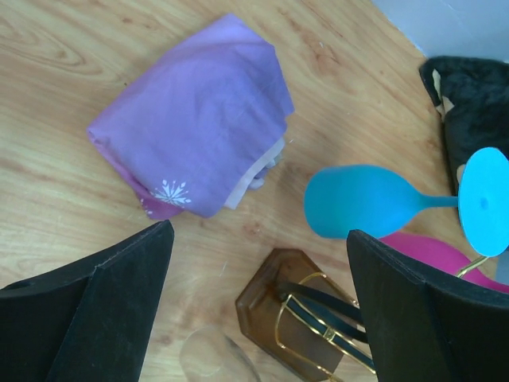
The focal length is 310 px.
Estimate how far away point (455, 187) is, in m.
0.632
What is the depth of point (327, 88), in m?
0.478
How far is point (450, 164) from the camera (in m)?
0.616
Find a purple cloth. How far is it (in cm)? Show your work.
Pixel: (184, 131)
Opposite edges: (153, 66), (246, 171)
Size in pixels = √((246 − 153)² + (171 − 66)²) = 140 px
Physical size ≈ 14.3 cm
Depth = focal length × physical size ÷ size in pixels = 310 × 14.3 ÷ 140 = 31.7 cm
